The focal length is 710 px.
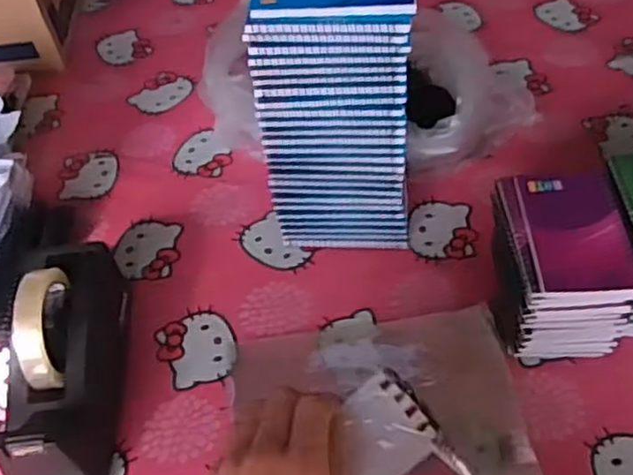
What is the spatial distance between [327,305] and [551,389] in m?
0.223

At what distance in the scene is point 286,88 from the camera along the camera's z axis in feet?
1.997

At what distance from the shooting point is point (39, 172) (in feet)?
2.896

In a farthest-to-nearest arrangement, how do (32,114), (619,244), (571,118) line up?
(32,114)
(571,118)
(619,244)

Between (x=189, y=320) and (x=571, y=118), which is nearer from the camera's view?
(x=189, y=320)

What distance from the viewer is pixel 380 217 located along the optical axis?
0.724 m

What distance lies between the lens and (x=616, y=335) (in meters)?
0.639

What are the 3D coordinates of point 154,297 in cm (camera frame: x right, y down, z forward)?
(-16.7, 6.1, 74.8)

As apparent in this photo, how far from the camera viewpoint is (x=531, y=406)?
0.627 meters

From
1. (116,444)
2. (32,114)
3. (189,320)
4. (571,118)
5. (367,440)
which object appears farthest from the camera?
(32,114)

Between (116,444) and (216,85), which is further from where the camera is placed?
(216,85)

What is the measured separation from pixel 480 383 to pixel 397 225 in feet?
0.585

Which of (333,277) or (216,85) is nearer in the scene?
(333,277)

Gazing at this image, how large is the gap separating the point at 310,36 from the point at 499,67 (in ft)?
1.460

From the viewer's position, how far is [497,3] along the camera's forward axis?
1.033 m

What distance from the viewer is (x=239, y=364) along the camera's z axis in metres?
0.687

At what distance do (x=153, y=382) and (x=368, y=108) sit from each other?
0.325 metres

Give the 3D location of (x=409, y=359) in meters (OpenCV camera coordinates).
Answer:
(0.087, 0.112, 0.670)

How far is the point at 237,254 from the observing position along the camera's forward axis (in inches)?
30.35

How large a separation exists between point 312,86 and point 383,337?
0.250 m

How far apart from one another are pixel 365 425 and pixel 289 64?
0.305 metres

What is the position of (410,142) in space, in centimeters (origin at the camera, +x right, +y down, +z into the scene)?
(10.0, -10.2, 74.4)

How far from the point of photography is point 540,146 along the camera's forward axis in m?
0.812
